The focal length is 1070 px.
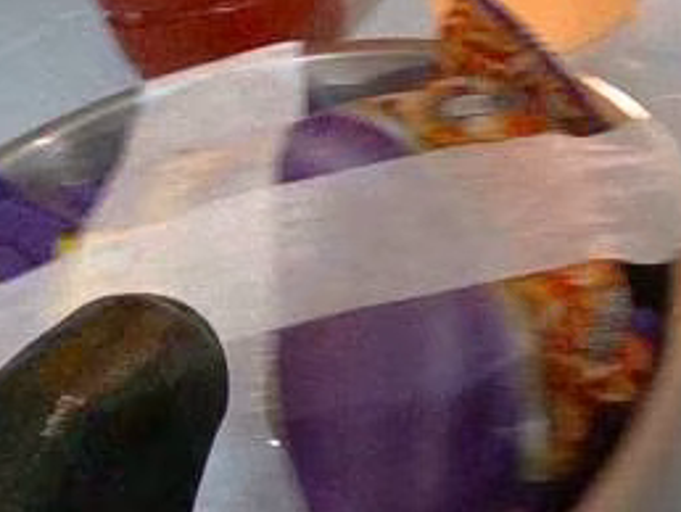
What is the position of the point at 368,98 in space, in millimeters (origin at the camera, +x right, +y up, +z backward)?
(5, 26, -183)

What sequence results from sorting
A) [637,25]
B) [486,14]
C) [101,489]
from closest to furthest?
[101,489] → [486,14] → [637,25]

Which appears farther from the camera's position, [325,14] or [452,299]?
[325,14]

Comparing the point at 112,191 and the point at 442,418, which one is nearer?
the point at 442,418

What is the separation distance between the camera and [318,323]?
0.453 ft

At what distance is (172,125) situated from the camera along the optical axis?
20.5 cm

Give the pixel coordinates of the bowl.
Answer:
[225,439]

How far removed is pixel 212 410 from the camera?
104mm

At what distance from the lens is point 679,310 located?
4.91 inches

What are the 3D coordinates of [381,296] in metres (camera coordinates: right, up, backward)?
(0.006, -0.005, -0.138)

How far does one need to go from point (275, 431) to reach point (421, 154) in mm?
48

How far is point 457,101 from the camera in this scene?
16.9 centimetres

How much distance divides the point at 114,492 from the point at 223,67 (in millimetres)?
147

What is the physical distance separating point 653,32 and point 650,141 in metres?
0.111

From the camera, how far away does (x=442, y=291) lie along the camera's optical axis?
0.135 metres

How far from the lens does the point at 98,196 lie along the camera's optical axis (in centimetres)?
19.0

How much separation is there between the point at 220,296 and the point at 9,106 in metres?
0.195

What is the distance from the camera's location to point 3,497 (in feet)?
0.223
